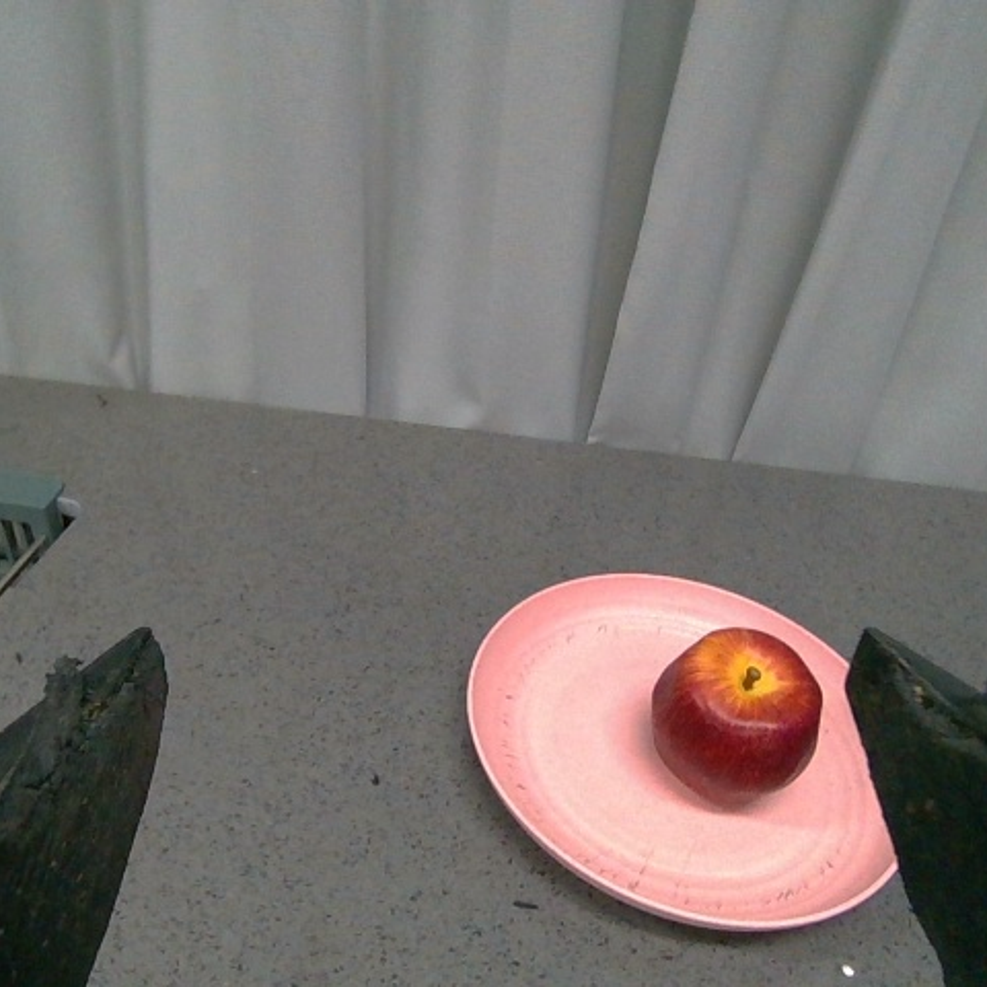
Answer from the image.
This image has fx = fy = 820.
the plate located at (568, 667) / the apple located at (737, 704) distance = 12 cm.
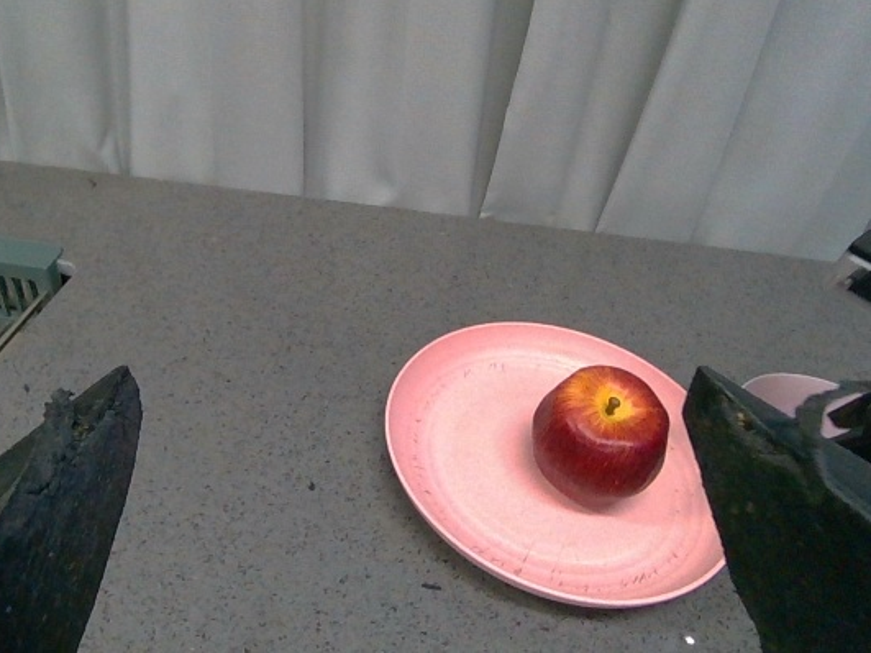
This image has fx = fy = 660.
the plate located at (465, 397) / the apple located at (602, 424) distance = 12 cm.
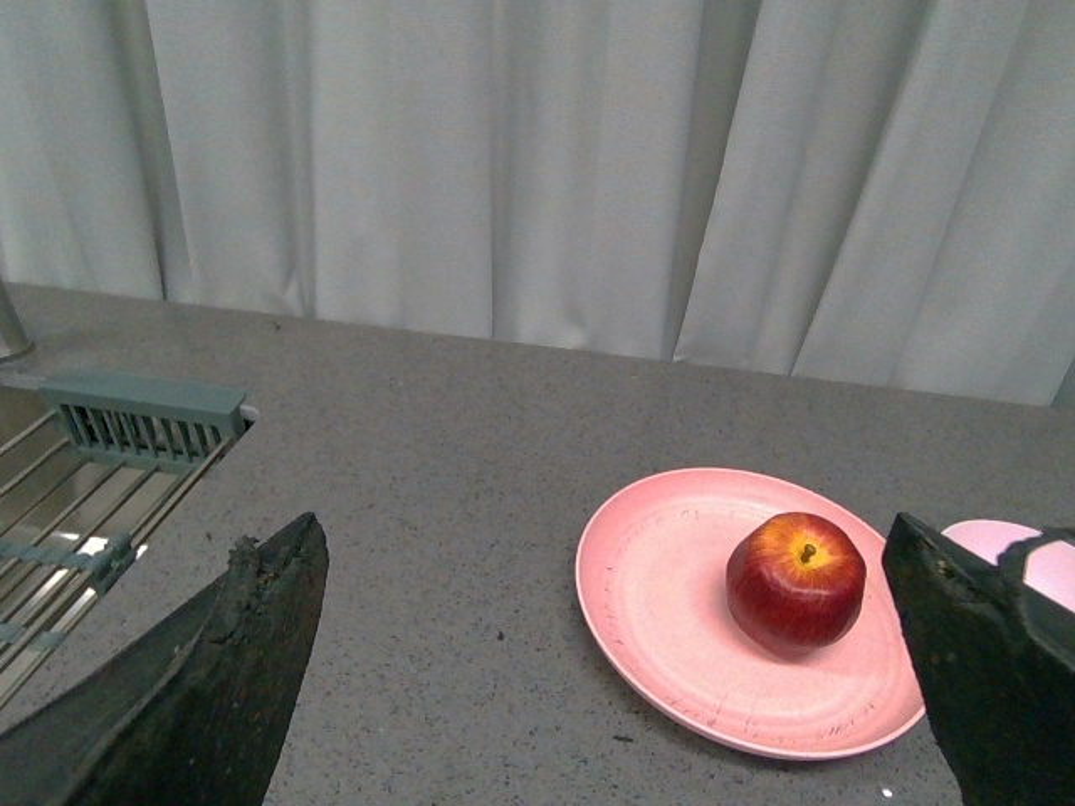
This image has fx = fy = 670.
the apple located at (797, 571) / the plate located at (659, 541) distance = 12 cm.
